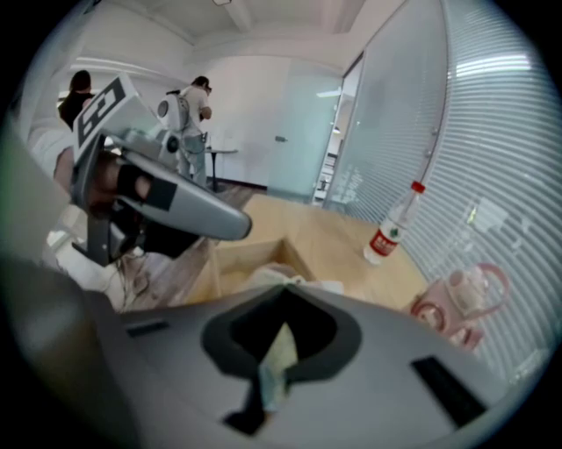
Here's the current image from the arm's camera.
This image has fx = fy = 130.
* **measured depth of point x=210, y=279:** 193 millimeters
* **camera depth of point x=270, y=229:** 340 millimeters
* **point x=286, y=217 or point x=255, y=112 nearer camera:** point x=286, y=217
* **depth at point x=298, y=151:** 2002 millimeters
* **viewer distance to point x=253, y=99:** 1646 millimeters
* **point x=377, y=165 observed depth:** 682 millimeters
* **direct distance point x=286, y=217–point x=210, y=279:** 276 millimeters
